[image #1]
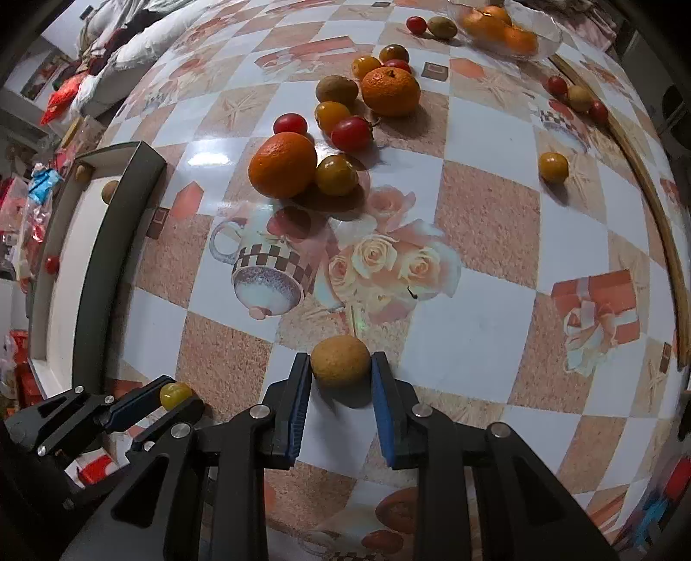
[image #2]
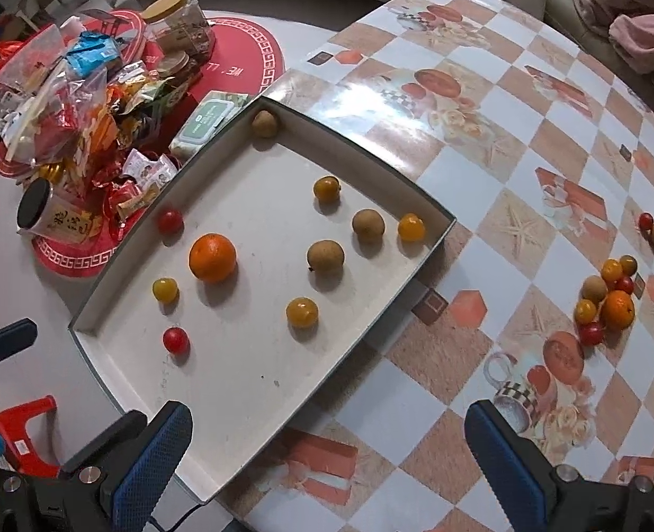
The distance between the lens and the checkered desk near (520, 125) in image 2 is 27.8 centimetres.
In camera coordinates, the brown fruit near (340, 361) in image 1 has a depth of 10.7 centimetres.
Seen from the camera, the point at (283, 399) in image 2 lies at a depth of 23.0 centimetres.
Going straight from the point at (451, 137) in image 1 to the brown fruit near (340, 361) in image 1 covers 14.5 centimetres.
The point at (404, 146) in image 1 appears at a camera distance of 13.8 centimetres.
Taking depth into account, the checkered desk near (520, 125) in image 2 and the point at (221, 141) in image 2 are 29.9 centimetres apart.
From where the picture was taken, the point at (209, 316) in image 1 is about 14.7 centimetres away.
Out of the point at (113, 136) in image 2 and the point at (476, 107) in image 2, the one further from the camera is the point at (113, 136) in image 2.
